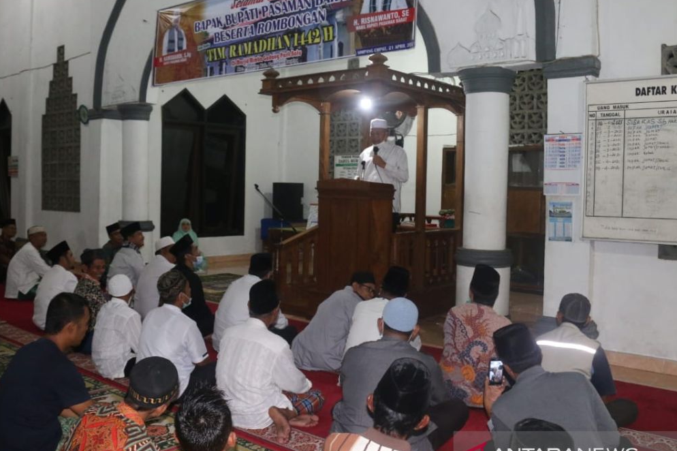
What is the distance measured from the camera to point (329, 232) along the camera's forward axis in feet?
18.3

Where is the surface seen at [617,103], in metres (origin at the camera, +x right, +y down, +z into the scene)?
(1.81, -0.79, 4.30)

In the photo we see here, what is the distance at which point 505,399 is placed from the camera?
2054 millimetres

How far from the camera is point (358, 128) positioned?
9.75 meters

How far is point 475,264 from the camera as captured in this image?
489cm

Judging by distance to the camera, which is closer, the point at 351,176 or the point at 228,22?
the point at 228,22

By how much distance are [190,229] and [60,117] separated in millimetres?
2811

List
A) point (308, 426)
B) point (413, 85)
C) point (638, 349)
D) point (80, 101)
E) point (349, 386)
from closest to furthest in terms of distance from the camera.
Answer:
point (349, 386) → point (308, 426) → point (638, 349) → point (413, 85) → point (80, 101)

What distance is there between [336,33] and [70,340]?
3.78m

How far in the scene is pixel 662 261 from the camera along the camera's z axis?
14.0 ft

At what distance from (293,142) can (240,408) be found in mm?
7612

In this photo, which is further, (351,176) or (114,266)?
(351,176)

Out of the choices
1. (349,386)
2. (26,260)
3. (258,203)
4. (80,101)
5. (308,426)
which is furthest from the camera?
(258,203)

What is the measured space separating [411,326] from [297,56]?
3.77m

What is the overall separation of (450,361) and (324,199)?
245 centimetres

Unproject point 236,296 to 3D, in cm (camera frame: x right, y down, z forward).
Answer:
(-64, 45, 416)

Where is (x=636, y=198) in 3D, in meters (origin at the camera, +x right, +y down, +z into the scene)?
(1.91, -0.17, 4.26)

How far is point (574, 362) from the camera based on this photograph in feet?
8.49

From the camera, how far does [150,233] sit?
8458mm

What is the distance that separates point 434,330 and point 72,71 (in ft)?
20.4

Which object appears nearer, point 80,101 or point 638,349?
point 638,349

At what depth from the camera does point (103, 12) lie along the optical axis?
813 cm

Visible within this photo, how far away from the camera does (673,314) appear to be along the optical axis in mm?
4244
